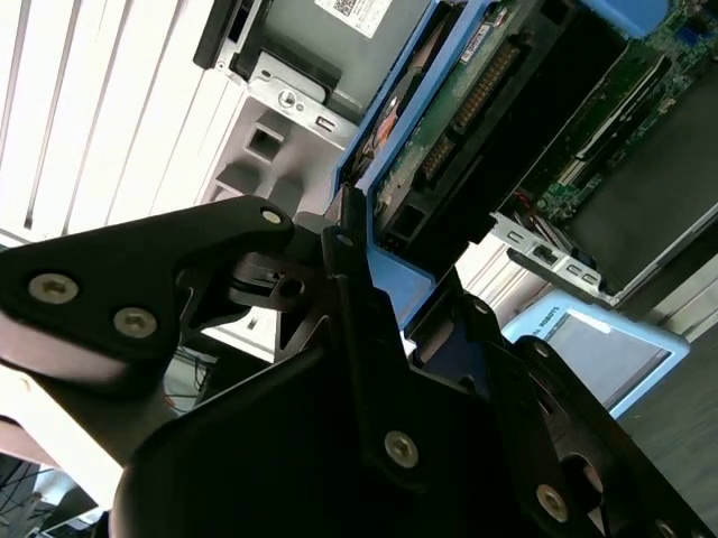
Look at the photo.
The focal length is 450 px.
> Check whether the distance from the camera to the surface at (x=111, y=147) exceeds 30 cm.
yep
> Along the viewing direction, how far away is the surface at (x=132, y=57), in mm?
409 mm
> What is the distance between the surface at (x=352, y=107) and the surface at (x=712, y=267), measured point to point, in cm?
48.5 cm
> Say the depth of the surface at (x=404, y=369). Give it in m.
0.081 m
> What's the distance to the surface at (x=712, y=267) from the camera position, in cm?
50.8 cm
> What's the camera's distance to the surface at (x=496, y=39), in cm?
11.5 cm
